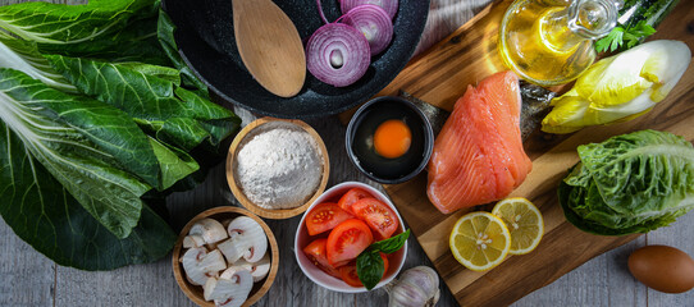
Query: Please work out how wide the wooden bowl at x=254, y=132 is.
Result: Approximately 9.2cm.
Query: What's the distance to the sliced red onion at x=338, y=54 from the camera position?
Result: Approximately 56.2cm.
Query: I'm about to grab the raw fish fillet at x=479, y=147. How wide is it?
Result: Approximately 8.9cm.
Query: Would you mind estimating how wide the small white bowl at x=306, y=241 is?
Result: Approximately 10.1cm.
Query: How far should the jaws open to grab the sliced red onion at x=338, y=54?
Result: Approximately 5.7cm.
Query: Can you tell how far the small white bowl at x=306, y=241 is from the camera?
Result: Approximately 58.8cm.
